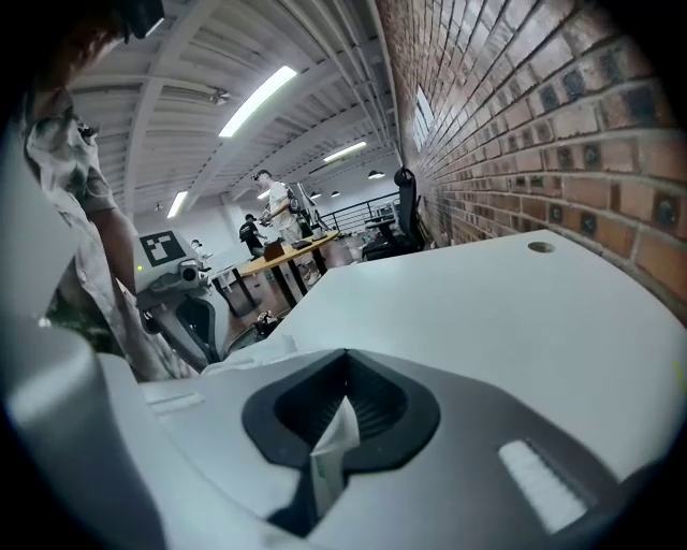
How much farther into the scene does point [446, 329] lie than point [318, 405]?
8 centimeters behind.

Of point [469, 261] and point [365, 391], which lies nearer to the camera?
Point [365, 391], I think.

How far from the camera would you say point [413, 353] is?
About 14 centimeters.

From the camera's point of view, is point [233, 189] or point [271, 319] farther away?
Point [233, 189], by depth.

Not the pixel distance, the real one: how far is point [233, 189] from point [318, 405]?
The distance is about 612 centimeters.

